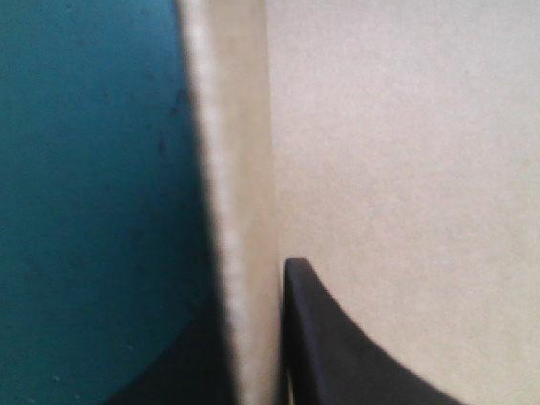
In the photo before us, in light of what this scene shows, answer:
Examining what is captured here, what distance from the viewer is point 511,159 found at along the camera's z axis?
0.18 meters

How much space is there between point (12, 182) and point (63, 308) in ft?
0.16

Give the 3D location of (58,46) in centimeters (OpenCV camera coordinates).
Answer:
(-7.1, -5.2, 15.7)

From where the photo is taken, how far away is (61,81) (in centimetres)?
15.9

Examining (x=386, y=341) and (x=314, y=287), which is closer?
(x=314, y=287)

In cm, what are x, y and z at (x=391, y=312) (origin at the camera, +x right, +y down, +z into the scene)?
(4.8, 4.3, 19.2)

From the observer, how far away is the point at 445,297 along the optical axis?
19.3 cm

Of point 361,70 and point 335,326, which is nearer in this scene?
point 335,326

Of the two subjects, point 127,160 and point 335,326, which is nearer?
point 335,326

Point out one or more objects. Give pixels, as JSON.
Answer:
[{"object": "wall", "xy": [234, 205]}]

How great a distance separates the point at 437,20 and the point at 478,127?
42 millimetres

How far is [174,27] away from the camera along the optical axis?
15.7 centimetres

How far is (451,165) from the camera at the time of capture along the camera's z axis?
7.08 inches

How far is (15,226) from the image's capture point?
0.561ft

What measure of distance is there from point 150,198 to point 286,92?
6.2 centimetres

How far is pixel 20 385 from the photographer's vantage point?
0.19 m

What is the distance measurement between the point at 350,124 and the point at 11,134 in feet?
0.39

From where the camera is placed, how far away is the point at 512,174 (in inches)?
7.16
